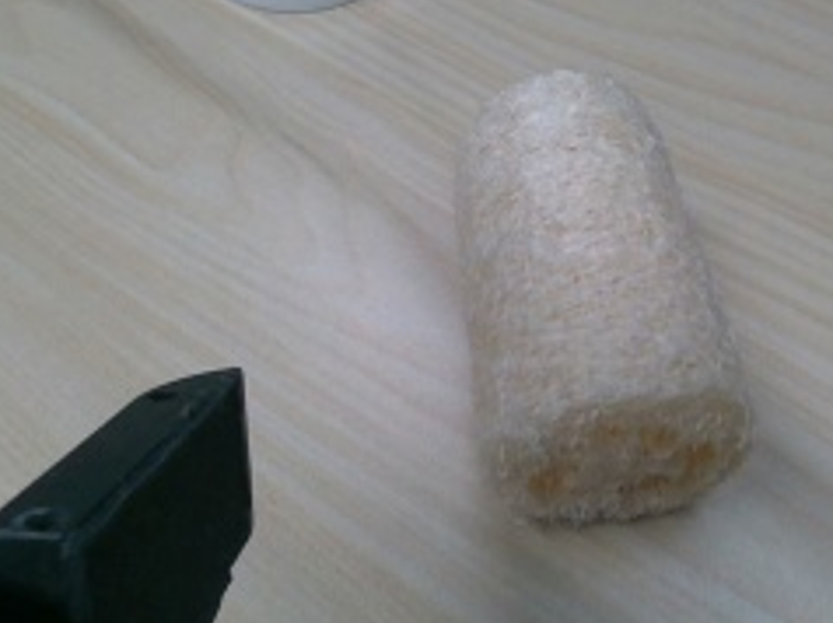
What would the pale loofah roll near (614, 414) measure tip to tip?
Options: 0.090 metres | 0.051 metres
0.090 metres
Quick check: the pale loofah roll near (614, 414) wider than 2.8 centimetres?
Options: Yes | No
Yes
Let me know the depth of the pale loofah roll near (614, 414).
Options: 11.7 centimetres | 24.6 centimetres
11.7 centimetres
